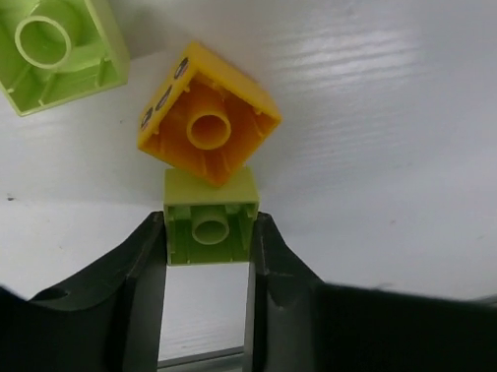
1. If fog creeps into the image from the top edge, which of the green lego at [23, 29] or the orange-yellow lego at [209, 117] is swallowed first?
the green lego
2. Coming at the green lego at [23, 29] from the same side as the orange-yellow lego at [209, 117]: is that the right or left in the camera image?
right
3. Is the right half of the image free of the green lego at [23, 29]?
yes
